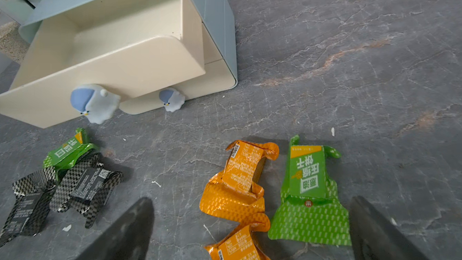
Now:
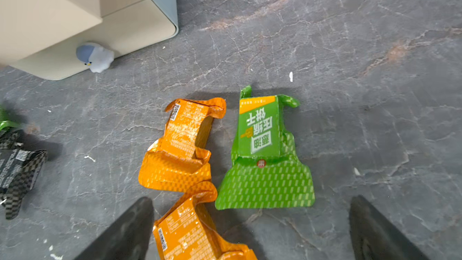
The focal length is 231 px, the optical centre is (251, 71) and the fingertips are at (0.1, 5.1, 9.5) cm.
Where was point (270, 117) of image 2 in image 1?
[317, 164]
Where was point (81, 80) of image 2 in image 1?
[153, 116]
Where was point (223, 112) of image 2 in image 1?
[275, 155]
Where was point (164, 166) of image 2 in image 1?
[224, 196]
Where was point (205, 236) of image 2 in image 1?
out of view
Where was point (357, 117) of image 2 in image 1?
[392, 173]
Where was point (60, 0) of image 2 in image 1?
[189, 60]
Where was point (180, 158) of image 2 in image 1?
[238, 190]
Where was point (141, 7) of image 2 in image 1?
[216, 65]
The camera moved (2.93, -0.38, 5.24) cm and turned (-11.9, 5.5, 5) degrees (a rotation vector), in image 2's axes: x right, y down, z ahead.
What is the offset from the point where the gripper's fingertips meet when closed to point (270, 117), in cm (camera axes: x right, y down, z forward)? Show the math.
Same point in image 1: (317, 164)
Lens distortion: small
With the camera's turn undone = (317, 164) rotated by (11.9, -5.5, -5) degrees = (296, 106)
Shift in x = 296 − 270 = 26 px
Pixels from centre = 296 − 251 = 45 px
Depth = (focal length × move right − pixels from centre × move ahead) ÷ shift = (231 × 2.93 − 45 × 5.24) ÷ 26 = (676.83 − 235.8) ÷ 26 = 441.03 ÷ 26 = 17.0 cm
Right of the camera ≈ 1.3 cm
Down from the camera ≈ 3.2 cm
From the fingertips = (right, down, depth) − fingertips = (1.3, 3.2, 17.0) − (0.1, 5.1, 9.5) = (1.2, -1.9, 7.5) cm
Between the fingers? no
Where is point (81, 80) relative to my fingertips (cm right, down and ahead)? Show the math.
Same point in image 1: (153, 116)
Lens distortion: small
With the camera's turn undone = (153, 116) rotated by (11.9, -5.5, -5) degrees = (131, 78)
Shift in x = 131 − 81 = 50 px
Pixels from centre = 131 − 251 = -120 px
Depth = (focal length × move right − pixels from centre × move ahead) ÷ shift = (231 × 2.93 − (-120) × 5.24) ÷ 50 = (676.83 − (-628.8)) ÷ 50 = 1305.63 ÷ 50 = 26.1 cm
Right of the camera = (x − centre x) × depth ÷ focal length = (81 − 251) × 26.1 ÷ 231 = -19.2 cm
Down from the camera = (y − centre y) × depth ÷ focal length = (80 − 71) × 26.1 ÷ 231 = 1.0 cm
From the fingertips = (right, down, depth) − fingertips = (-19.2, 1.0, 26.1) − (0.1, 5.1, 9.5) = (-19.3, -4.1, 16.6) cm
Between the fingers? no
